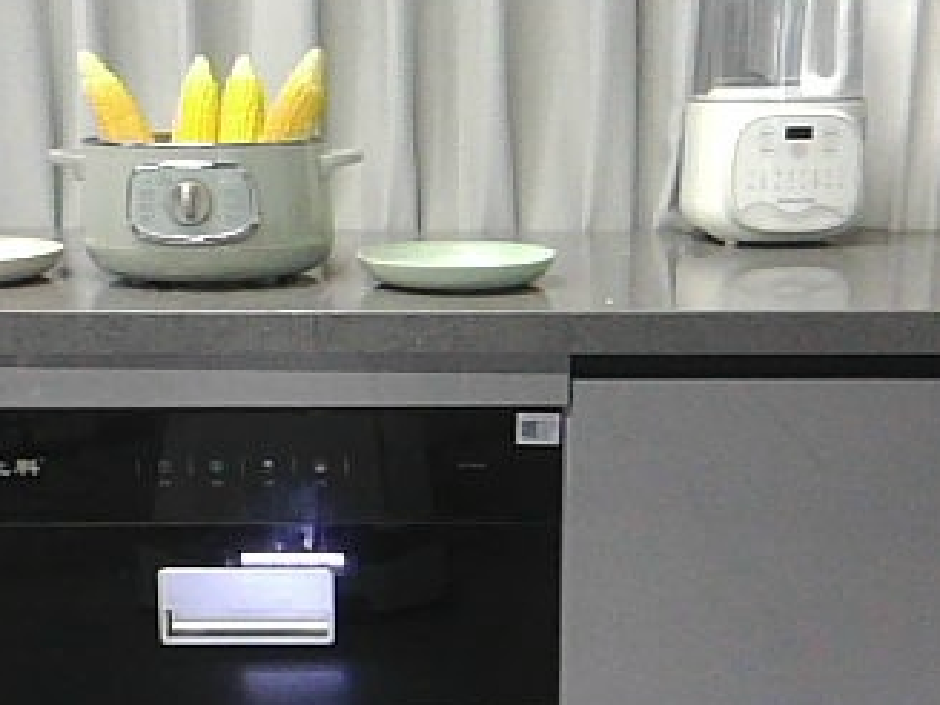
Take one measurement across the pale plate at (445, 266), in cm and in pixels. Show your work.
Real span ≈ 17.3 cm
Edges: (365, 266), (548, 266)
Span in the image = 548 - 365 = 183 px
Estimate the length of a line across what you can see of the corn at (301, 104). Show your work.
Real span ≈ 8.5 cm
Edges: (283, 143), (322, 63)
Span in the image = √((322 - 283)² + (143 - 63)²) = 89 px
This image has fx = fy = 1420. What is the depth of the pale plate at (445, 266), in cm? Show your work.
Distance = focal length × real span / span in the image = 1420 × 17.3 / 183 = 134.2 cm
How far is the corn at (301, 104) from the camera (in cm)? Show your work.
Distance = focal length × real span / span in the image = 1420 × 8.5 / 89 = 135.6 cm
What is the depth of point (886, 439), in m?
1.278
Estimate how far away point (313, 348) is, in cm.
124.6
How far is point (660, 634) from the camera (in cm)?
133.3
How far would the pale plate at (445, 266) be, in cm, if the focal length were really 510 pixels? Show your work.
Distance = focal length × real span / span in the image = 510 × 17.3 / 183 = 48.2 cm
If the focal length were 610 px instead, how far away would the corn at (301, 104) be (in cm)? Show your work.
Distance = focal length × real span / span in the image = 610 × 8.5 / 89 = 58.3 cm
